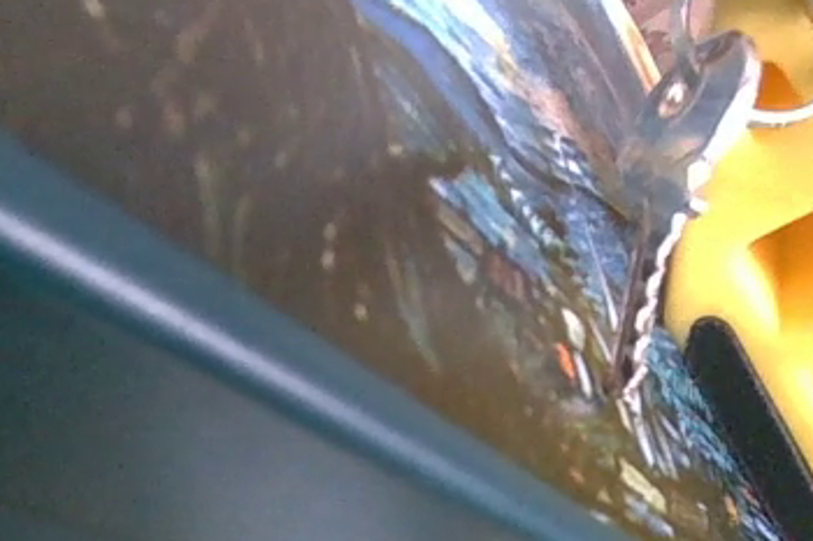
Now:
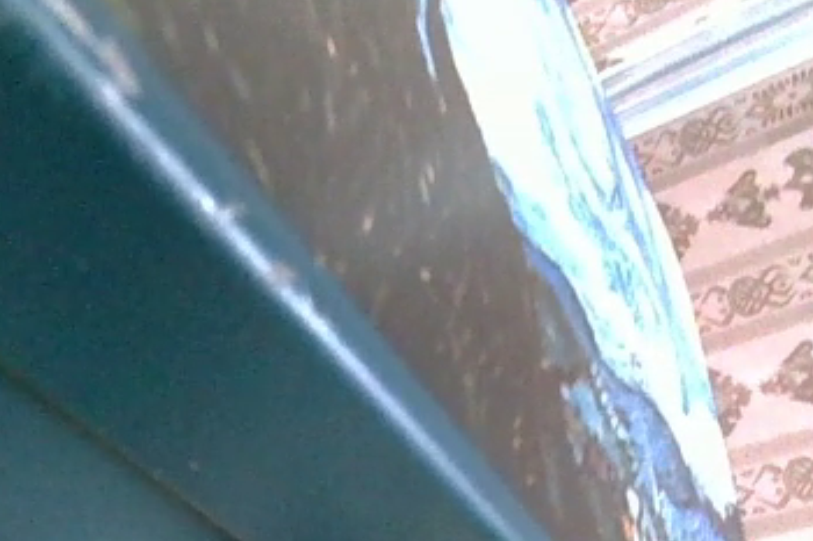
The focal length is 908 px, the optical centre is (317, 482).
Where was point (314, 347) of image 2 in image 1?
moved
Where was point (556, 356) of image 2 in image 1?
moved
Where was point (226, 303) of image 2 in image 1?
moved
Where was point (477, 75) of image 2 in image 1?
out of view
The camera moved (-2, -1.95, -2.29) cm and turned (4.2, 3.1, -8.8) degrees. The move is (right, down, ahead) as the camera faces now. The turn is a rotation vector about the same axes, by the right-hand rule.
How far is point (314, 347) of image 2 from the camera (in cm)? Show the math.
Match in image 1: it moved, so can't triangulate
Depth by eye ≈ 4.2 cm
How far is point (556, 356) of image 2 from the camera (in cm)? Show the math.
Match in image 1: it moved, so can't triangulate
Depth by eye ≈ 7.5 cm
